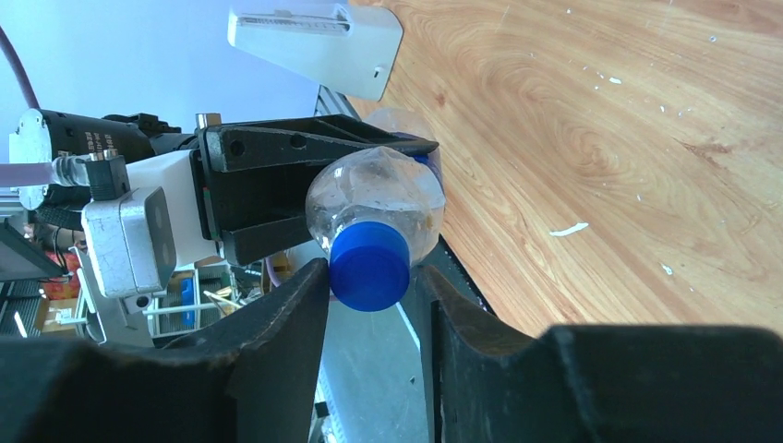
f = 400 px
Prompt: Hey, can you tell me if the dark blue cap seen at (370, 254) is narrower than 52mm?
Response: Yep

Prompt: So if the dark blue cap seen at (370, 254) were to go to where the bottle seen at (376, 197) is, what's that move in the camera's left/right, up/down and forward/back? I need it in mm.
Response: right 1; up 21; forward 31

